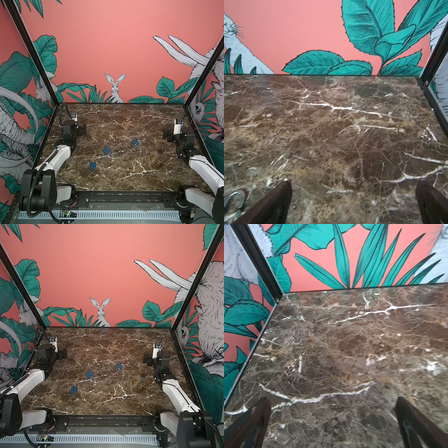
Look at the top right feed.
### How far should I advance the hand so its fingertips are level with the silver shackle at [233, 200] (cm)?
7.3

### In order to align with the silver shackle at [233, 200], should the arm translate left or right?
left

